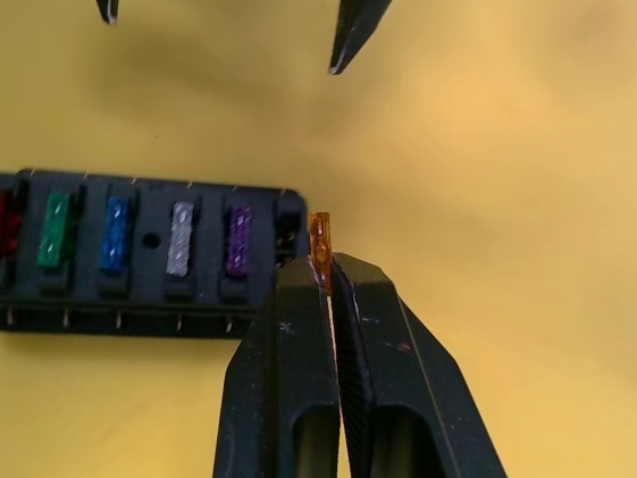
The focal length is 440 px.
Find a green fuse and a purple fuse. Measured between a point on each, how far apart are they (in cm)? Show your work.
Green fuse: pixel (53, 249), depth: about 11.8 cm
Purple fuse: pixel (241, 215), depth: about 13.2 cm
Difference in the image plane: about 5.0 cm
Depth difference = 13.2 - 11.8 = 1.4 cm
Straight-line distance = sqrt(difference in the image plane^2 + depth difference^2) = sqrt(5.0^2 + 1.4^2) = 5.2 cm
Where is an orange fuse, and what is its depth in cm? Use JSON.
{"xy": [321, 253], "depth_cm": 9.6}
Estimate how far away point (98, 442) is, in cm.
12.4
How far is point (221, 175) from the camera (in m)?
0.15
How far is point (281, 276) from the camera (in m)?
0.08
